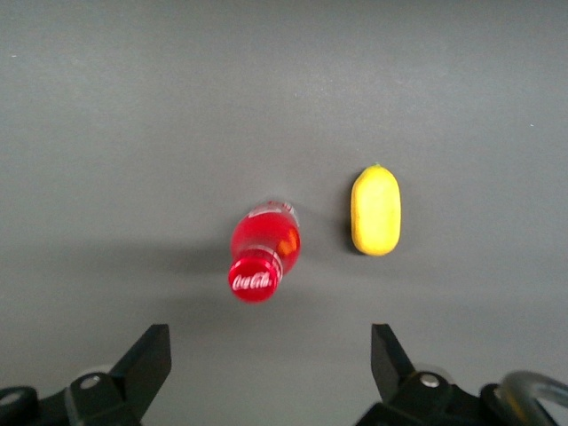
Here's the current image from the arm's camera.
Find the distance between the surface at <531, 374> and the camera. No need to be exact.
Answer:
0.38 m.
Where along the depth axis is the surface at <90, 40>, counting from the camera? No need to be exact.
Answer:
0.34 m.
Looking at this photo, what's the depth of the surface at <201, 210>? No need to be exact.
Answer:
0.36 m.
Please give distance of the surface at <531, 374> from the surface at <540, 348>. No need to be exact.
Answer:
0.03 m.
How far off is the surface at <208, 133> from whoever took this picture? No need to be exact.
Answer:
0.35 m.
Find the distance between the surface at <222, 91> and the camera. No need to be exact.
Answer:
0.34 m.
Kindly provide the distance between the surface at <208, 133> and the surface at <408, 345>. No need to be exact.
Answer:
0.32 m.
